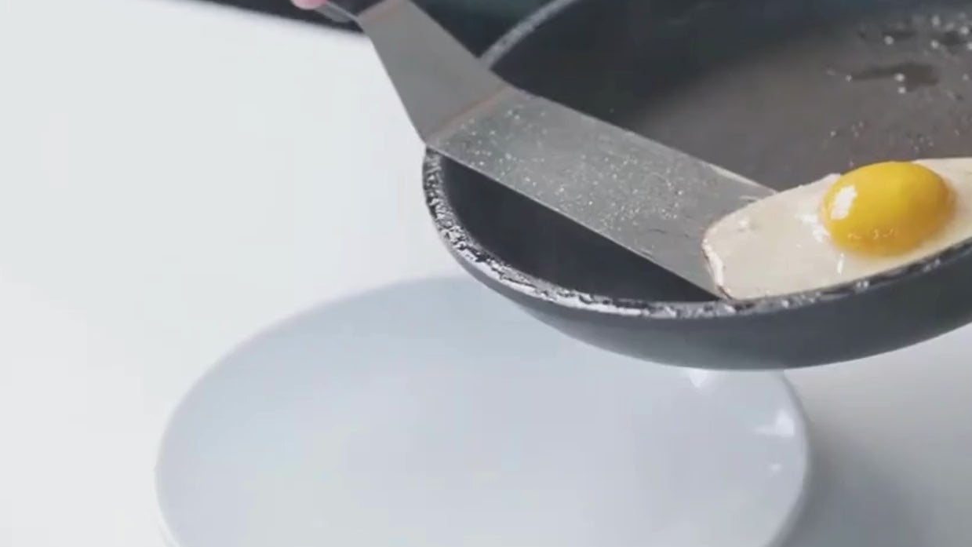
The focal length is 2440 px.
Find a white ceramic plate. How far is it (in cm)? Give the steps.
Position in the image: (473, 469)
Opposite edges: (162, 461), (802, 483)
Size in pixels = sqrt((802 - 162)**2 + (483 - 461)**2) = 640 px
Real size ~ 22.9 cm
Distance = focal length * real size / size in pixels = 2440 * 22.9 / 640 = 87.3 cm
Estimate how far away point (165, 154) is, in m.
1.112
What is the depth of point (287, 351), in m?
0.924
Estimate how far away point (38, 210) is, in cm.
106.6
